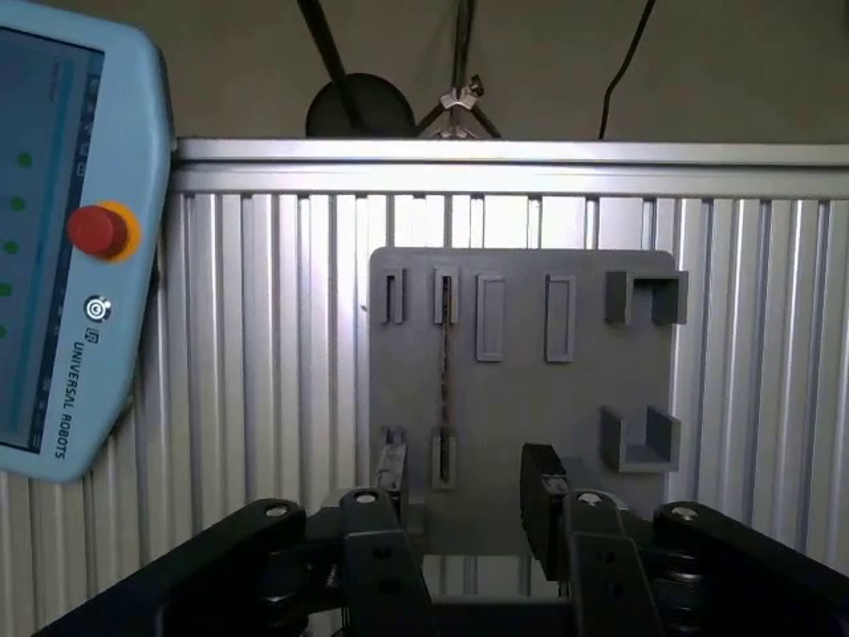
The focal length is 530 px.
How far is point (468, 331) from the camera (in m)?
0.356
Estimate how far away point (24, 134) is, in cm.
32.3
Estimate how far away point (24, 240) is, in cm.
33.0
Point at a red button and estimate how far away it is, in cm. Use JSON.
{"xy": [98, 232], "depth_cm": 30.4}
